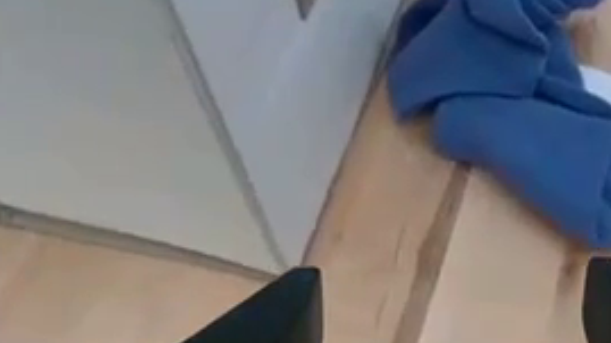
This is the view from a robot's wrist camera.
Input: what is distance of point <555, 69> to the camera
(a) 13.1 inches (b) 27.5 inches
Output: (a) 13.1 inches
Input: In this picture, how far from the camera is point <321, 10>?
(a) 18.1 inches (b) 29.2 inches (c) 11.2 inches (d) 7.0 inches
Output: (c) 11.2 inches
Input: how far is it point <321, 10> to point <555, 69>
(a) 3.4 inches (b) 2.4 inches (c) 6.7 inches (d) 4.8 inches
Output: (d) 4.8 inches
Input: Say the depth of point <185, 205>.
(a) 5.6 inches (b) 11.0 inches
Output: (b) 11.0 inches
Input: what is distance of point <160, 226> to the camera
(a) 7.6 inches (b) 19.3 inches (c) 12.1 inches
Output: (c) 12.1 inches
